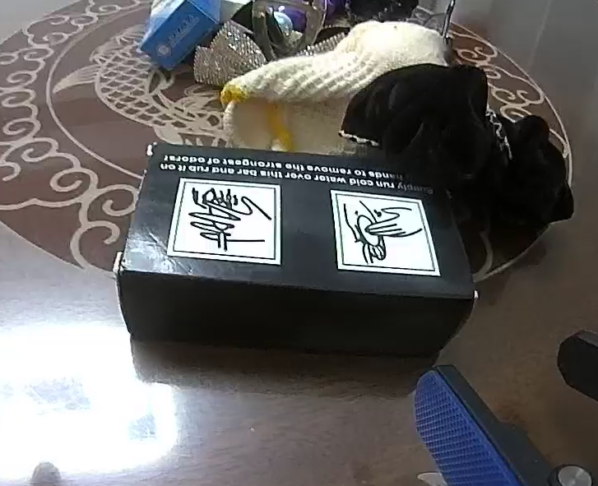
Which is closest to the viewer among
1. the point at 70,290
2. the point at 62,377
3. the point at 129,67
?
the point at 62,377

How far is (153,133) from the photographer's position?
8.47 inches

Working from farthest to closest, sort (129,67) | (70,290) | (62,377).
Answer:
(129,67) > (70,290) > (62,377)

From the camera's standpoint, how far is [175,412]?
13.4 centimetres

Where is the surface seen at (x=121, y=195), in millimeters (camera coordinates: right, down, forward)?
(-68, -18, 187)

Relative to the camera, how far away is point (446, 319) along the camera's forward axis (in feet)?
0.450

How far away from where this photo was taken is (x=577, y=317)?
0.178 metres

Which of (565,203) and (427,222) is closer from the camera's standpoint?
(427,222)

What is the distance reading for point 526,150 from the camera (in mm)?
173

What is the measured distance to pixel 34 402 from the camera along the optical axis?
4.97 inches

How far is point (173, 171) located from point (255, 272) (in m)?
0.041

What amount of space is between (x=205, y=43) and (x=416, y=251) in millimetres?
161

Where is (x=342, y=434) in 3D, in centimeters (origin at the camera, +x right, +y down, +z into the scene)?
(1.4, 5.4, 13.7)

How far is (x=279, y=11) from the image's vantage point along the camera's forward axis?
0.810 ft

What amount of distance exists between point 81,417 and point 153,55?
18.1 cm

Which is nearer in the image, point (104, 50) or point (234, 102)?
point (234, 102)

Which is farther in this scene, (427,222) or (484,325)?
(484,325)

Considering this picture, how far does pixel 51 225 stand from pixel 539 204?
0.603ft

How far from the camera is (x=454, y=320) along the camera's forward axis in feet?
0.454

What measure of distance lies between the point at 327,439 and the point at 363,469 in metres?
0.014

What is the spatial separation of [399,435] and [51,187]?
15.7 centimetres

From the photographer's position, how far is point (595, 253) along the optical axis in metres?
0.205

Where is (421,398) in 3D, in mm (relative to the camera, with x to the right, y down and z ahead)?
(30, 36, 113)
